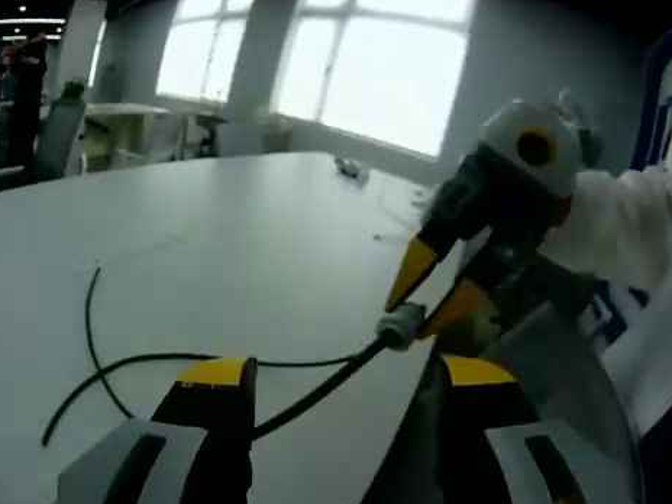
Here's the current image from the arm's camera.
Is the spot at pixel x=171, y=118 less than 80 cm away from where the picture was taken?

No.

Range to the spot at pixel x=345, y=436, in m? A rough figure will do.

~0.33 m.

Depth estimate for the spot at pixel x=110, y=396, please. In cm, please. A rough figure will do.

~27 cm.

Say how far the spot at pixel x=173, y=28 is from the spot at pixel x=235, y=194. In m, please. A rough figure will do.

~3.83 m.

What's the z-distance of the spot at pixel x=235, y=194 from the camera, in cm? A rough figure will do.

~99 cm.

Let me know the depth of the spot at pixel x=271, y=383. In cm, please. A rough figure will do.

~38 cm.

